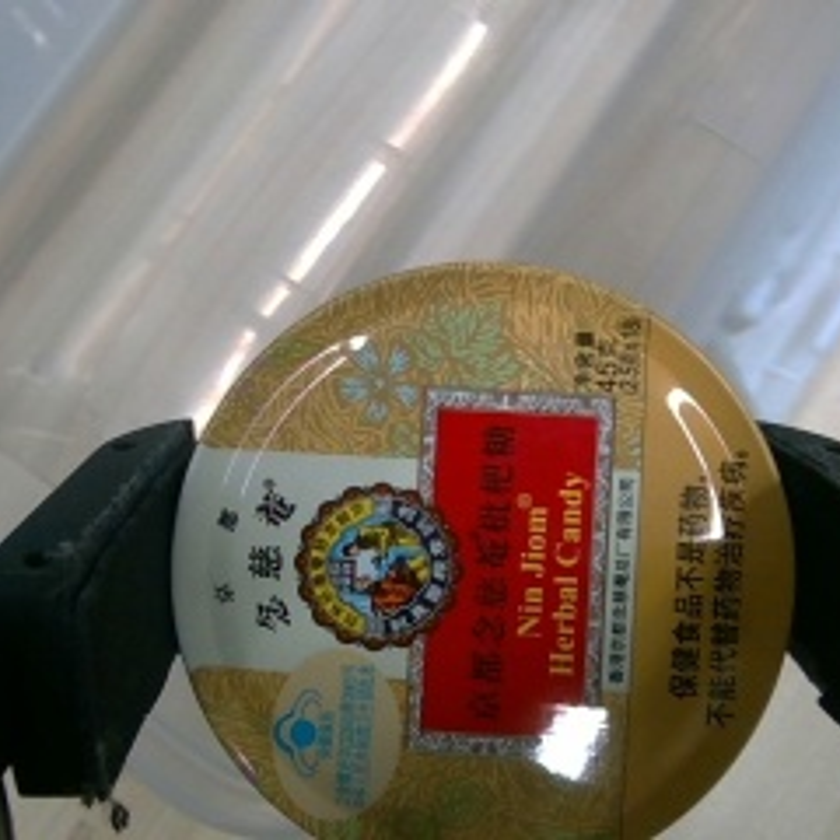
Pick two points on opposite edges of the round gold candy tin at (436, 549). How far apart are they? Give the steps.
Real size ≈ 6.6 cm
Edge pixels: (176, 549), (789, 549)
Apparent size = 789 - 176 = 613 px
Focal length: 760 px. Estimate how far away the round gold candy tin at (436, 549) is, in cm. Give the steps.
Depth = focal length × real size / apparent size = 760 × 6.6 / 613 = 8.2 cm
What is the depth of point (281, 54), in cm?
25.5
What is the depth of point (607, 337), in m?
0.08
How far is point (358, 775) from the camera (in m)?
0.08
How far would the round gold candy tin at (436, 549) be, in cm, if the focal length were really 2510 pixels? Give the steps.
Depth = focal length × real size / apparent size = 2510 × 6.6 / 613 = 27.0 cm
